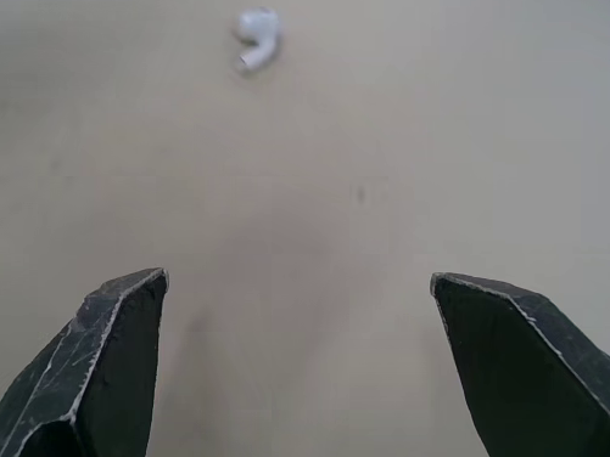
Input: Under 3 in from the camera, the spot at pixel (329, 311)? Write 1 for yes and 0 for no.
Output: 0
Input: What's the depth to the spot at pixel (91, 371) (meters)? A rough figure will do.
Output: approximately 0.06 m
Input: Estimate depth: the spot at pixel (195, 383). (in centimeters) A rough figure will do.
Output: approximately 11 cm
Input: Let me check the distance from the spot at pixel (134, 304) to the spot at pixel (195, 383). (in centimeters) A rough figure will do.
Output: approximately 4 cm
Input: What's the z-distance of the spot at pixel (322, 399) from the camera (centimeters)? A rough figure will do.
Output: approximately 12 cm
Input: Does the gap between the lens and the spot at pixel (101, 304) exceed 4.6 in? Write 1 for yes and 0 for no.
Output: 0
